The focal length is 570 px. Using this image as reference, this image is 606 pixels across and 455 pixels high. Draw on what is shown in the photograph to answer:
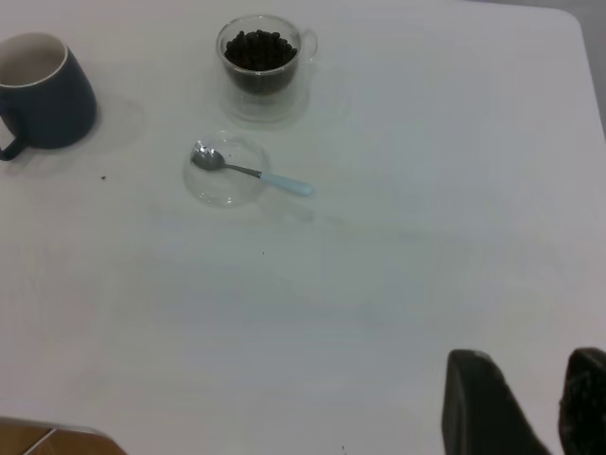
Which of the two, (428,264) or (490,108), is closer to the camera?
(428,264)

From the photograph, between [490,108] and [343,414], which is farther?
[490,108]

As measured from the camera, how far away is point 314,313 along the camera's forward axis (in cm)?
50.2

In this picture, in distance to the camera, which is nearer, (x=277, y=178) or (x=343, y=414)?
(x=343, y=414)

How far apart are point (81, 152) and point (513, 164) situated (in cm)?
44.1

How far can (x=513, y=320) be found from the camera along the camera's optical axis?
49.9cm

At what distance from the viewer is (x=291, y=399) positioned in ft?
1.519

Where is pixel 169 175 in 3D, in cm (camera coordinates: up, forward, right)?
(5.7, 58.1, -12.9)

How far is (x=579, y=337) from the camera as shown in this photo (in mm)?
491

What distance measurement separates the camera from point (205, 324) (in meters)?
0.496

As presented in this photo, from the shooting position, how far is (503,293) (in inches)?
20.17

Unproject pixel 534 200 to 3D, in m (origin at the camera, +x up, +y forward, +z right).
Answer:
(0.031, 0.565, 0.230)

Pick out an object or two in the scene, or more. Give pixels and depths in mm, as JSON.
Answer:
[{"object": "spoon", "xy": [251, 172], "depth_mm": 582}]

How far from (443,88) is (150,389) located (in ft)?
1.441

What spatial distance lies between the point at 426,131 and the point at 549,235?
16.4 cm

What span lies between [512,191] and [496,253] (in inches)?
2.98

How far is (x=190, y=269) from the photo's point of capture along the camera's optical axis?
0.525 m

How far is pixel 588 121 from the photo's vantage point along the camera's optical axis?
0.619 m
